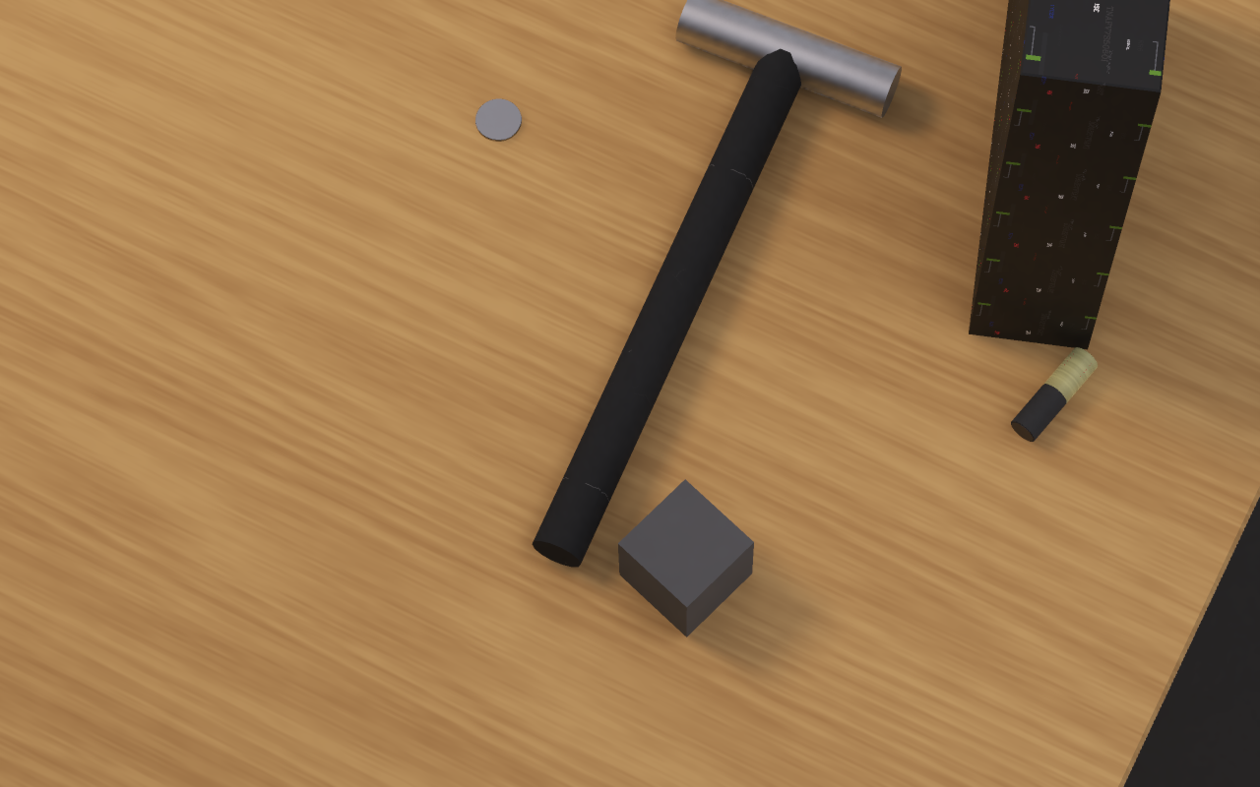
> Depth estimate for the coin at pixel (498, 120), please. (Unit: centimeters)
170 centimetres
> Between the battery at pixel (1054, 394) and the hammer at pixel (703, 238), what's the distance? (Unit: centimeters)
18 centimetres
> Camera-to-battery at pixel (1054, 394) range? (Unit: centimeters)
163 centimetres
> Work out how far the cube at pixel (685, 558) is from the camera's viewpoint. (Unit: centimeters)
157 centimetres
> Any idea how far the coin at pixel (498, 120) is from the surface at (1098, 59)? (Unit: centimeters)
39 centimetres
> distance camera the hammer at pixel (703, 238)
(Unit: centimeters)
165 centimetres
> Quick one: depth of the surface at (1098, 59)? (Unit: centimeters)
140 centimetres
